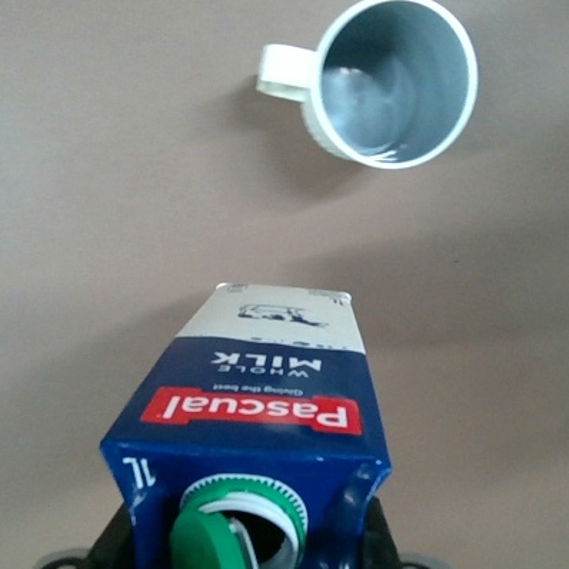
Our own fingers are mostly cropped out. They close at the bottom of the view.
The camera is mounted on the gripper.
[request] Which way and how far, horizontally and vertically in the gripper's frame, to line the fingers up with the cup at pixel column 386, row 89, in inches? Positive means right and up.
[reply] 3.0, 8.0
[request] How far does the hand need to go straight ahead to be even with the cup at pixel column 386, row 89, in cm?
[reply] 21.8
